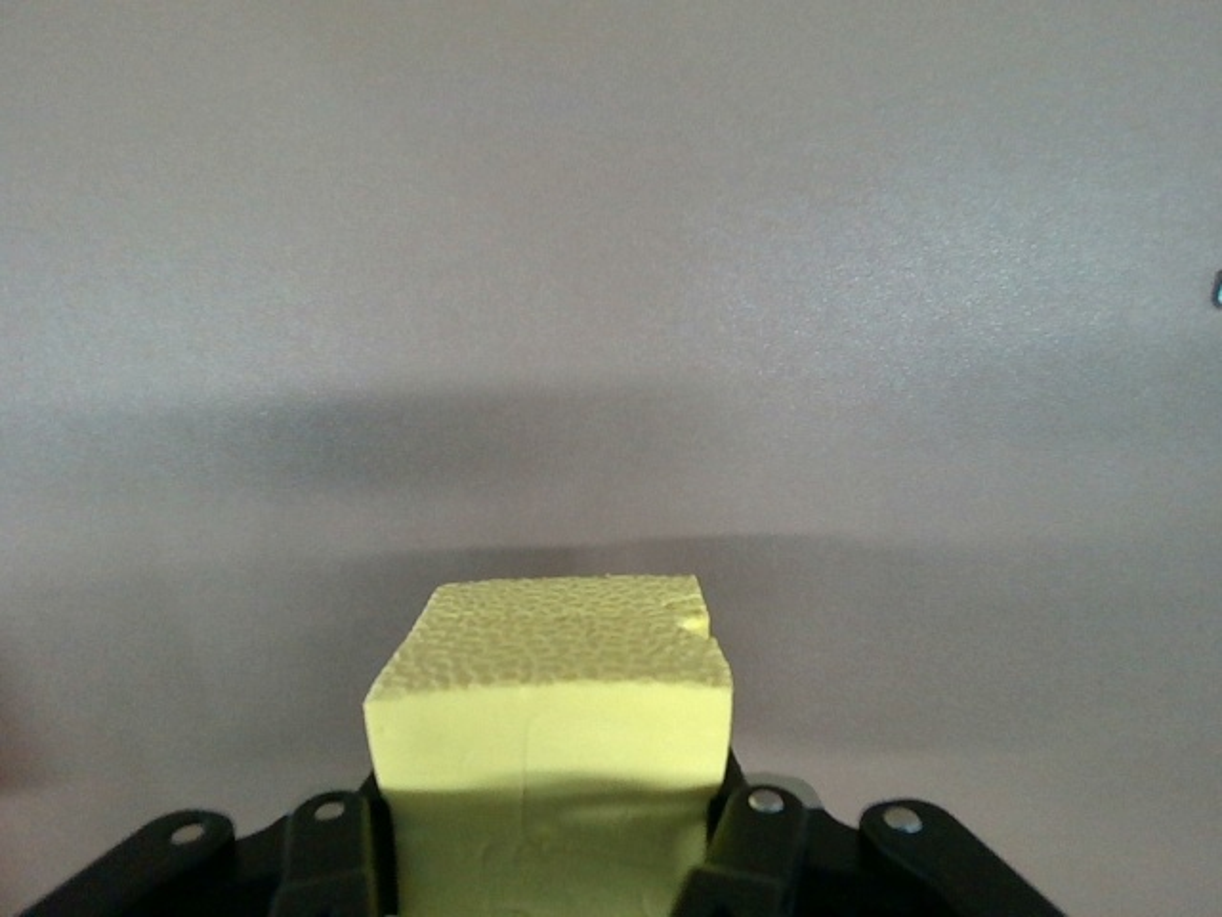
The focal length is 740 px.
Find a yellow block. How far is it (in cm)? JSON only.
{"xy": [548, 715], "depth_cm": 11.4}
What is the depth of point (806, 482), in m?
0.223
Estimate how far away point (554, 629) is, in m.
0.137
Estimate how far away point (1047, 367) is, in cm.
21.4
